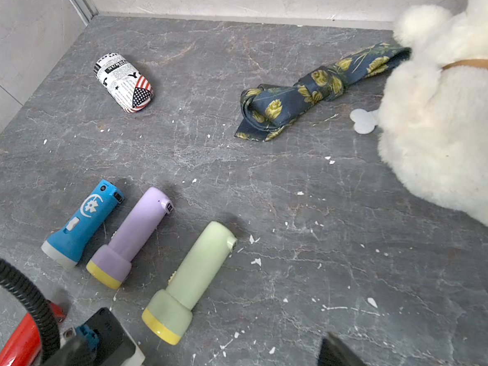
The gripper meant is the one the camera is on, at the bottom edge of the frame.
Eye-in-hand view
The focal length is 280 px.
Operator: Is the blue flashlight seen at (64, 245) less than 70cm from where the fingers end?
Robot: yes
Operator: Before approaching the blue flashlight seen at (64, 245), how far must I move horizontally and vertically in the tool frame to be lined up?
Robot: left 18.4cm, then down 12.7cm
